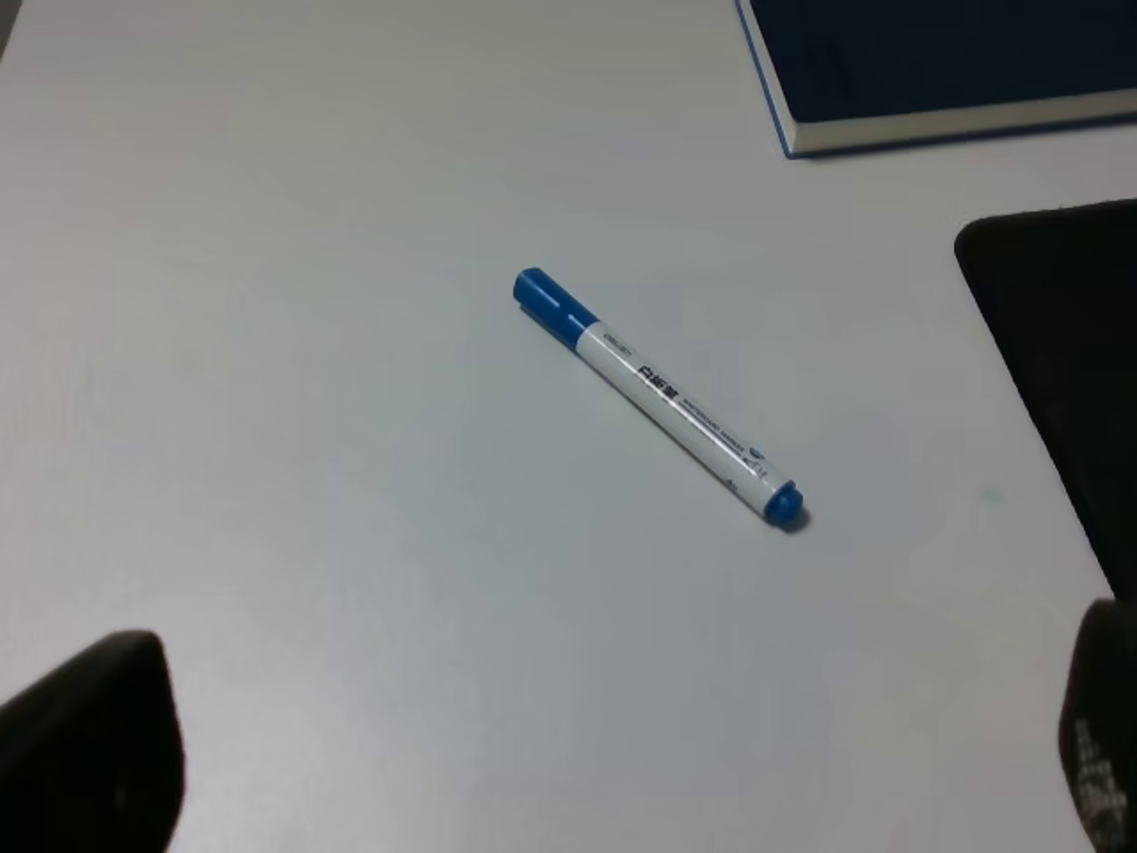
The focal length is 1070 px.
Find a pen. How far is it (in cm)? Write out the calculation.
Position in the image: (684, 418)
Edge pixels: (520, 274), (798, 516)
Apparent span = √((798 - 520)² + (516 - 274)²) = 369 px
Physical span ≈ 13.9 cm
Distance = focal length × physical span / apparent span = 1070 × 13.9 / 369 = 40.3 cm
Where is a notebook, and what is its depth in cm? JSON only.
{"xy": [858, 71], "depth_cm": 47.7}
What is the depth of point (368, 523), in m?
0.370
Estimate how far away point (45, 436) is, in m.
0.385
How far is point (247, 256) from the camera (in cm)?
43.1
